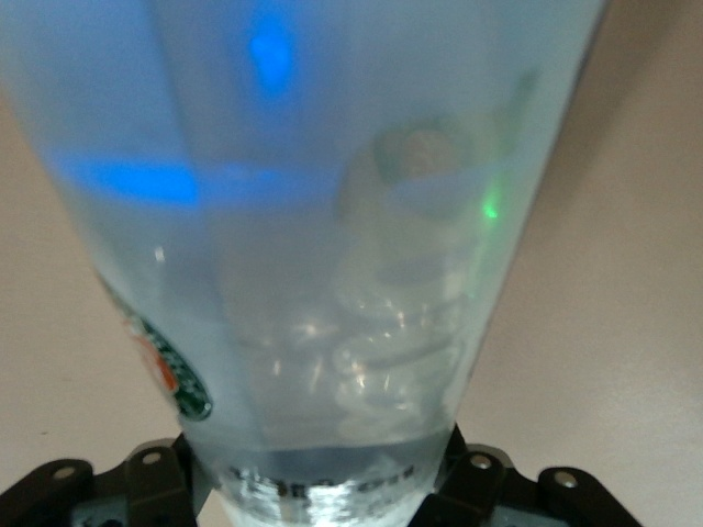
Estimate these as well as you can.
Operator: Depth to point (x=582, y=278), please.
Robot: 171 millimeters
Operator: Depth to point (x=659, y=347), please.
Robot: 202 millimeters
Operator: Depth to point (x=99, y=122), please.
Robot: 119 millimeters
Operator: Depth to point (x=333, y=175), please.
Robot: 132 millimeters
